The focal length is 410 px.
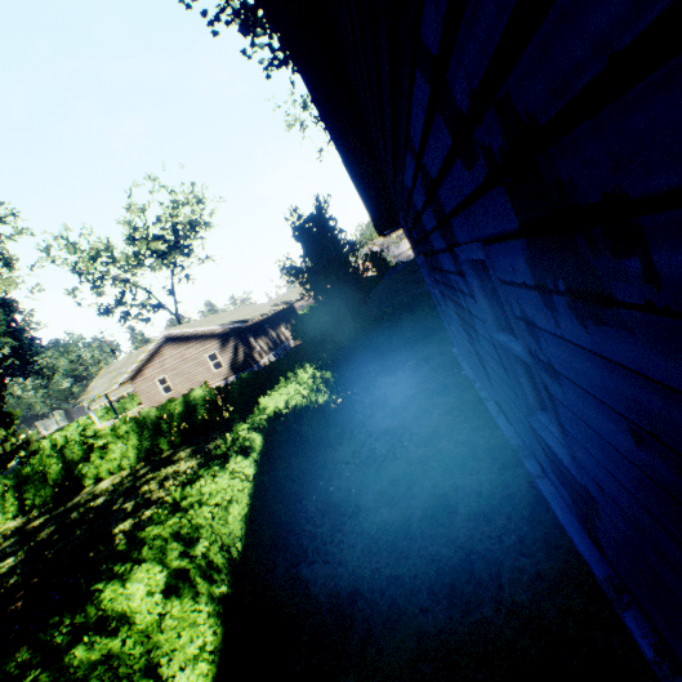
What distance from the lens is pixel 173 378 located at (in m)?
34.5

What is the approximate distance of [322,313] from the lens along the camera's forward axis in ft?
67.7

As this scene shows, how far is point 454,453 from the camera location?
25.0 ft

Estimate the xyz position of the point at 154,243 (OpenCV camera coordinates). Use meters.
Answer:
(-20.54, -10.77, 46.19)

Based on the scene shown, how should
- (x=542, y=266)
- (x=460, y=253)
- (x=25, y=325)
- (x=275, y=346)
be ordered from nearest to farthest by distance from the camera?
(x=542, y=266) → (x=460, y=253) → (x=275, y=346) → (x=25, y=325)

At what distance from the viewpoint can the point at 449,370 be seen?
12441 millimetres

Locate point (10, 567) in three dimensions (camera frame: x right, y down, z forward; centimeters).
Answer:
(-1131, 780, 1435)

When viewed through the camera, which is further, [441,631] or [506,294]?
[441,631]

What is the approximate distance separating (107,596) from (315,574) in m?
2.76

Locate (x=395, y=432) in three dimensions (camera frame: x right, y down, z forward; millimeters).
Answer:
(1294, 2171, 9698)

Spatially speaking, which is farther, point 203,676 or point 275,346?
point 275,346

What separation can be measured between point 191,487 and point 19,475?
73.0ft

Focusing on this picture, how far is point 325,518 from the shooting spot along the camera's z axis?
7552 mm

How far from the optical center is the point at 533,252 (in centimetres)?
154

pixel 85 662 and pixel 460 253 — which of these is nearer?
pixel 460 253

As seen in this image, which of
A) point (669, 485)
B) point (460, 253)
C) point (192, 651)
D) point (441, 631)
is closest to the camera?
point (669, 485)

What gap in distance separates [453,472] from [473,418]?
1.92 m

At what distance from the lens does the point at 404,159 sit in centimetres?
397

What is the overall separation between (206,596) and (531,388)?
15.0 feet

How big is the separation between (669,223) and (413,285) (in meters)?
30.5

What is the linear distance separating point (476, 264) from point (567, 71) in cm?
247

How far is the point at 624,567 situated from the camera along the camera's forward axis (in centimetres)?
238

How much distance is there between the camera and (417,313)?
18.3 meters
